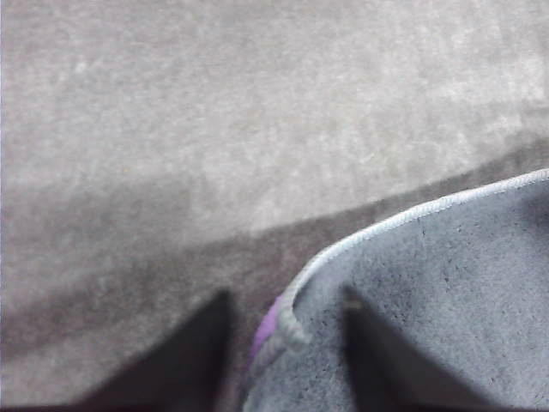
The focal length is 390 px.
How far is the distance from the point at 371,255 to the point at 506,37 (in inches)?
6.80

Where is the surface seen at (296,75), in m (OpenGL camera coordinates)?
(0.004, 0.052, -0.158)

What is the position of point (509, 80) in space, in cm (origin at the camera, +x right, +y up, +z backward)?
(13.2, 7.4, -23.1)

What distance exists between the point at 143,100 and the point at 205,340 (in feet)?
0.26

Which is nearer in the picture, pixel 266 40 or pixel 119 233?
pixel 119 233

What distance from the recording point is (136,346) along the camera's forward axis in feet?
0.38

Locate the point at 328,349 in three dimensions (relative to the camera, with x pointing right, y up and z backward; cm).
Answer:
(1.6, -5.4, -14.6)

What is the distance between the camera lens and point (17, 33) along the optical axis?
113 mm

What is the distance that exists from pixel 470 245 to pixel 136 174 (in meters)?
0.16

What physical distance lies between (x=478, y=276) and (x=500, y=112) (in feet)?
0.32

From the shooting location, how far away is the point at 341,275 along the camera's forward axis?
154 millimetres

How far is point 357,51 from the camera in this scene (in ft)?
0.58

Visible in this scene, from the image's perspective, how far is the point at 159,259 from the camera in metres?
0.12

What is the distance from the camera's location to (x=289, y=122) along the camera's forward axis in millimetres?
153

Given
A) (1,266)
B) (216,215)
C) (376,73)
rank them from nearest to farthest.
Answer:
(1,266) < (216,215) < (376,73)

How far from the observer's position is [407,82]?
0.19 metres

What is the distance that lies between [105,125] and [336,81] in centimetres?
9.5

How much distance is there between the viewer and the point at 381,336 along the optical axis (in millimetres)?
92

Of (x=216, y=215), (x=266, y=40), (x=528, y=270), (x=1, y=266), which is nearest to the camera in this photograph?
(x=1, y=266)

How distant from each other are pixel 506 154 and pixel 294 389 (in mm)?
172

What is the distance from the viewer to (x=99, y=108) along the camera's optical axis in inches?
4.76

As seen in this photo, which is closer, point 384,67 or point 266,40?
point 266,40

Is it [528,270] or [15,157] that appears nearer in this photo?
[15,157]
